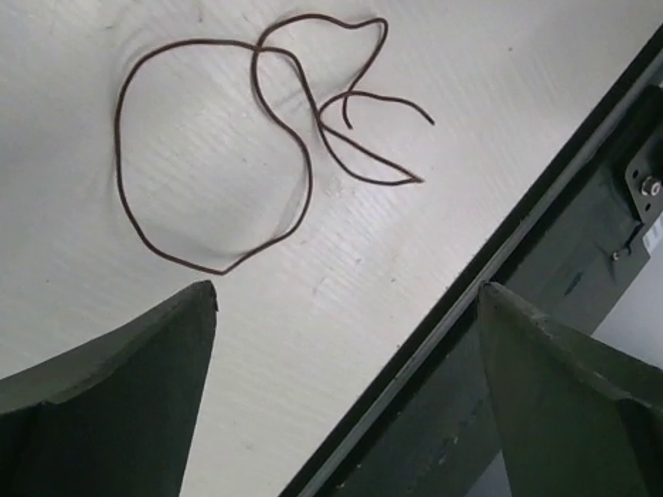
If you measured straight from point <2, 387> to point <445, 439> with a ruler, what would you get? 0.346 m
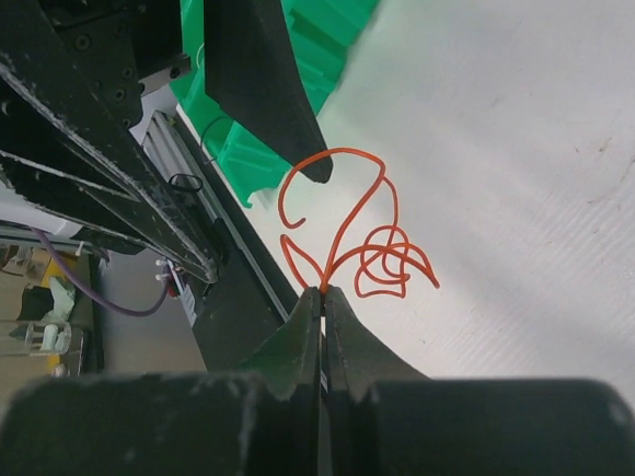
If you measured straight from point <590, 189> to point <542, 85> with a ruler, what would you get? 0.075 m
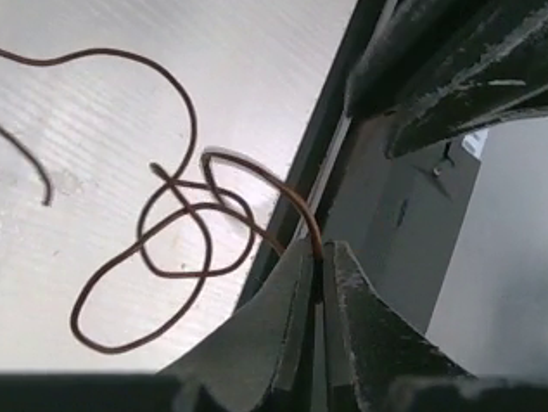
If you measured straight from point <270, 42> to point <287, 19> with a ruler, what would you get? 0.017 m
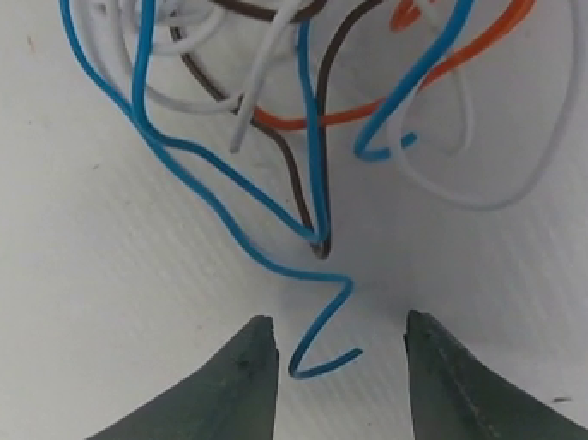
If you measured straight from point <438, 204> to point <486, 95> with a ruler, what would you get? 0.025 m
